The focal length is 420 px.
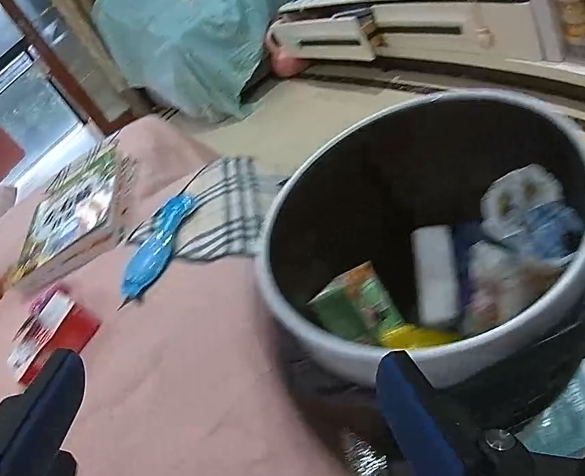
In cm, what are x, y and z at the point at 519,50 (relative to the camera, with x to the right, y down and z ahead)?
(63.3, -49.2, 93.8)

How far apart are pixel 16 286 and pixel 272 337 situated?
0.35 m

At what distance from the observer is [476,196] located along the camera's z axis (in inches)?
11.78

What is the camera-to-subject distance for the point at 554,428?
0.29 metres

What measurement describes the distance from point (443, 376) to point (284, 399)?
9.1cm

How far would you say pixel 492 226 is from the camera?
22.3cm

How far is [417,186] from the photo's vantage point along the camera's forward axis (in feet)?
1.04

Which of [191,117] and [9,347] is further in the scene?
[191,117]

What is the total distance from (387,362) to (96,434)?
0.22 metres

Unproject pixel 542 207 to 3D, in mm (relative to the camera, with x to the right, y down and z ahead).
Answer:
(135, -16, 197)

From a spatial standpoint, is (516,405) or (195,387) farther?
(195,387)

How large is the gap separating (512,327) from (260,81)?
76.54 inches

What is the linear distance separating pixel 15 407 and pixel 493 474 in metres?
0.10

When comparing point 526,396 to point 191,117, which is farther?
point 191,117

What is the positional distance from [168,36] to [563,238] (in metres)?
1.80

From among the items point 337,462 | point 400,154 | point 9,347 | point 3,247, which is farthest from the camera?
point 3,247

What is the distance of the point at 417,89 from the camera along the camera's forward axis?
1.30m

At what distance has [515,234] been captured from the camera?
0.21 m

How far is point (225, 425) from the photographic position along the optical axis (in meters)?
0.20

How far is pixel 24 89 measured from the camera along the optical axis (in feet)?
10.33

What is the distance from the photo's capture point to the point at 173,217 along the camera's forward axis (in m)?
0.36

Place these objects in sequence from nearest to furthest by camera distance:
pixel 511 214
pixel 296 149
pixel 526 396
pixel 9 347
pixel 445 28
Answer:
pixel 526 396 → pixel 511 214 → pixel 9 347 → pixel 445 28 → pixel 296 149

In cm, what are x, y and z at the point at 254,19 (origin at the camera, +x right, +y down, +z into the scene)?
(-13.8, -95.6, 166.7)
